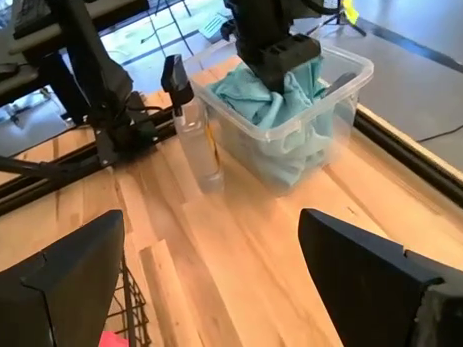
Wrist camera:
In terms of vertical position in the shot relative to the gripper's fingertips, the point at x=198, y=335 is further down.
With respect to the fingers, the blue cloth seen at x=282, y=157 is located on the right.
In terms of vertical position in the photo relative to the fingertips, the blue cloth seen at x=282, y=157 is further up.
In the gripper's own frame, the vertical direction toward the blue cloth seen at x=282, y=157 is down.
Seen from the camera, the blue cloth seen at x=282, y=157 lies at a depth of 44.7 centimetres.
